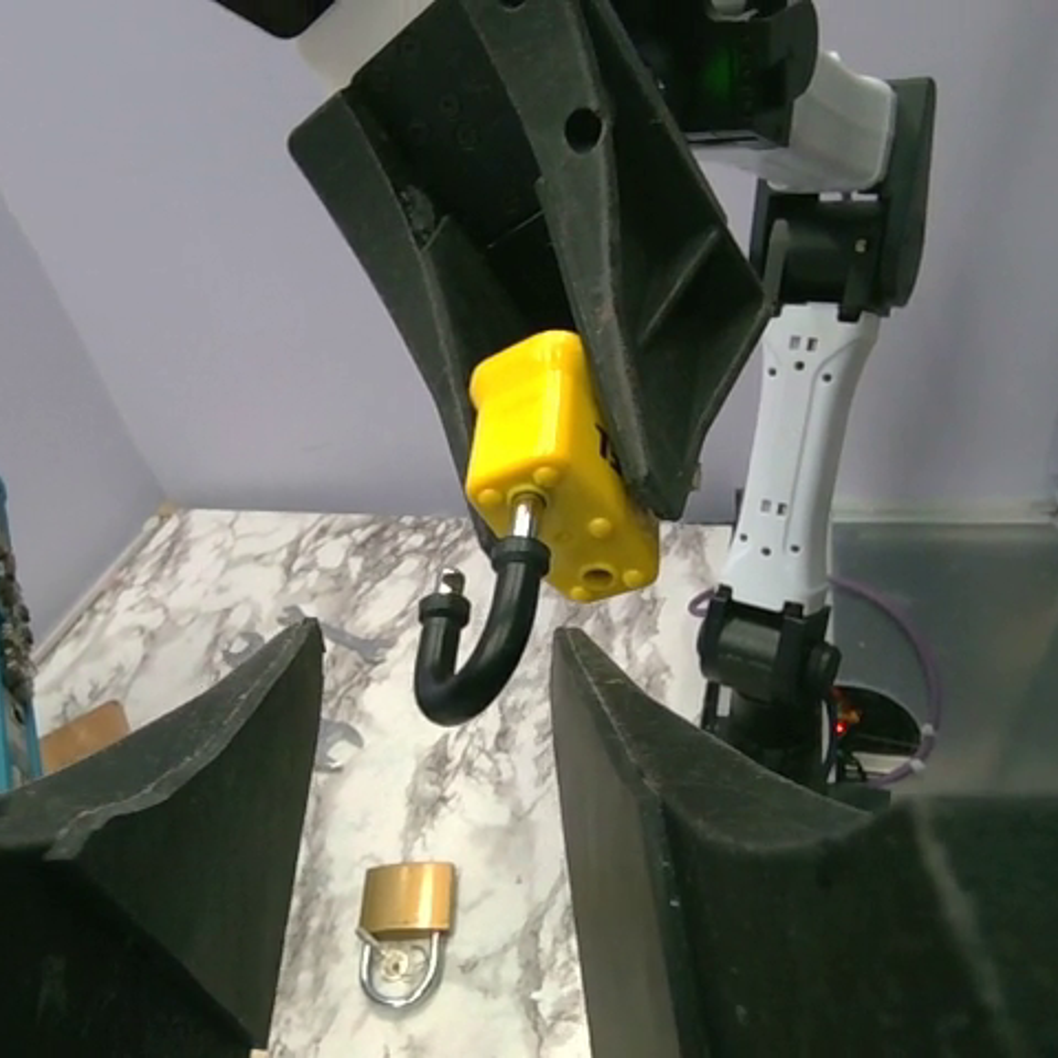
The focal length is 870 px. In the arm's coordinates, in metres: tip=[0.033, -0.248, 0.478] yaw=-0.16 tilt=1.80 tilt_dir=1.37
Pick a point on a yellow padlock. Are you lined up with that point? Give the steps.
Yellow padlock: at (543, 439)
Going straight down, the gripper lands at: (445, 676)
Offset right in the image ≈ 0.023 m
Offset up in the image ≈ 0.028 m
Image right, in the arm's axes = (cos(yaw), sin(yaw)) = (cos(-0.16), sin(-0.16)) = (0.987, -0.159)
Image up, in the arm's axes = (-sin(yaw), cos(yaw)) = (0.159, 0.987)
Move = offset right × image right + offset up × image up = 0.023 × (0.987, -0.159) + 0.028 × (0.159, 0.987) = (0.027, 0.024) m
Goal = tip + move = (0.033, -0.248) + (0.027, 0.024) = (0.060, -0.224) m
Distance to move = √(0.027² + 0.024²) = 0.036 m
Lined up (within 0.02 m)? 0.036 ≥ 0.02, so no
